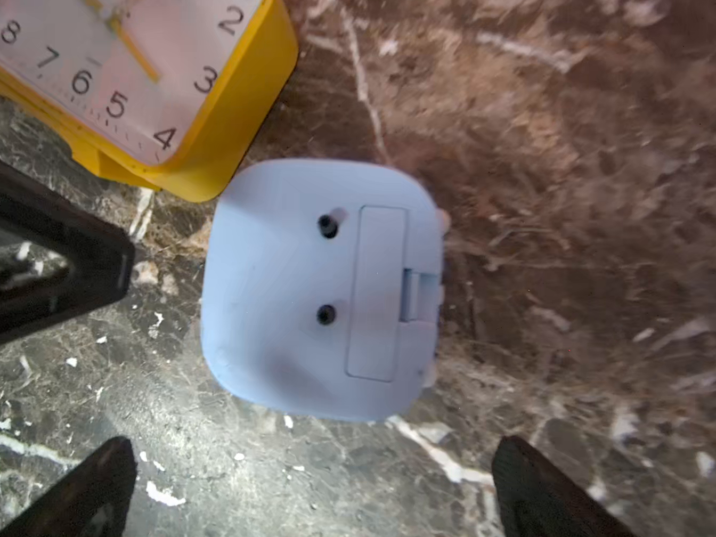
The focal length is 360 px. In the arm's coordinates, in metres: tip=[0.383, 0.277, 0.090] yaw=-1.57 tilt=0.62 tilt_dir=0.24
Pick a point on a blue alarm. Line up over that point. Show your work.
Blue alarm: at (319, 291)
Where the gripper would land: (327, 417)
Offset right in the picture: about -0.002 m
Offset up in the picture: about 0.040 m
Picture right, in the arm's axes = (cos(yaw), sin(yaw)) = (cos(-1.57), sin(-1.57)) = (0.001, -1.000)
Picture up, in the arm's axes = (-sin(yaw), cos(yaw)) = (1.000, 0.001)
Move = offset right * picture right + offset up * picture up = -0.002 * (0.001, -1.000) + 0.040 * (1.000, 0.001) = (0.040, 0.002) m
Target = tip + move = (0.383, 0.277) + (0.040, 0.002) = (0.423, 0.279) m
Distance to move = sqrt(0.040^2 + 0.002^2) = 0.040 m
Lined up before moving (within 0.02 m)? 0.040 >= 0.02, so no
